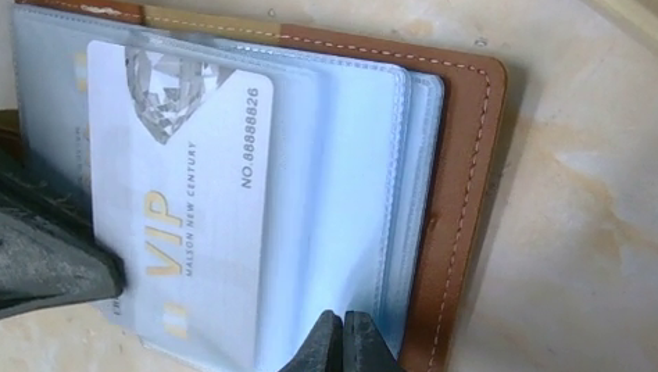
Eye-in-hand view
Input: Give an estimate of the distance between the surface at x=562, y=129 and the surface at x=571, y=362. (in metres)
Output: 0.051
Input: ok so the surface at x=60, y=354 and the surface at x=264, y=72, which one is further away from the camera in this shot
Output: surface at x=60, y=354
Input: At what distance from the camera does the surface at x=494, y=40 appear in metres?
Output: 0.134
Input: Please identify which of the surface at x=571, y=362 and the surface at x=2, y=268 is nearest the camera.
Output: surface at x=571, y=362
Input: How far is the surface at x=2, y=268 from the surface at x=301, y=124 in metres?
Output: 0.104
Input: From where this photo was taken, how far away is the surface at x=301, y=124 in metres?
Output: 0.142
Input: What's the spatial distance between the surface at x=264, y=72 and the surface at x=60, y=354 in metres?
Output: 0.163
